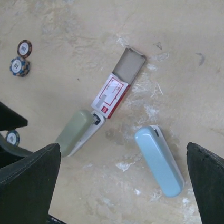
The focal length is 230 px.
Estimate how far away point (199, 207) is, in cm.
12.4
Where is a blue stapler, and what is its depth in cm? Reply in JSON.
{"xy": [159, 159], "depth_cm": 31.0}
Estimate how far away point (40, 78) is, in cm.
46.3
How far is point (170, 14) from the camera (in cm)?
36.2
